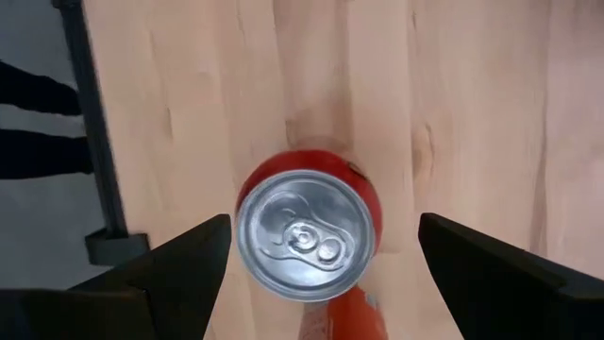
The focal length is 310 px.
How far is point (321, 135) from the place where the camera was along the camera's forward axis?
0.763ft

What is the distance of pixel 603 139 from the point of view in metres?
0.210

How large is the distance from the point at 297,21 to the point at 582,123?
211 mm

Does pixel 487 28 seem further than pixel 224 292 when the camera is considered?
No

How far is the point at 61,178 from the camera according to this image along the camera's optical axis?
0.294 m

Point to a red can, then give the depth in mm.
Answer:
[307, 237], 117 mm

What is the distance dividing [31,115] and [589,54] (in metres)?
0.427

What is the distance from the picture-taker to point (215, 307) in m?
0.268

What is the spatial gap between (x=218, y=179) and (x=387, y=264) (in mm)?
151

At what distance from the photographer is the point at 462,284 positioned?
84mm

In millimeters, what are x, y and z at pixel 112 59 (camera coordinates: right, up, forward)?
(-148, 88, 240)

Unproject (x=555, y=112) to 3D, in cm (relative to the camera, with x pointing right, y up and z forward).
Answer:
(17.7, 4.1, 21.1)

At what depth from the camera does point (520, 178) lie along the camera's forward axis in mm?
221

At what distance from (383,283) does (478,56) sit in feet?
0.599

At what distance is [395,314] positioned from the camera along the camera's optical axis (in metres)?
0.251

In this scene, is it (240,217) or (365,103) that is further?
(365,103)

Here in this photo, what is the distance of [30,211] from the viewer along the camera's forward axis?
0.314 m
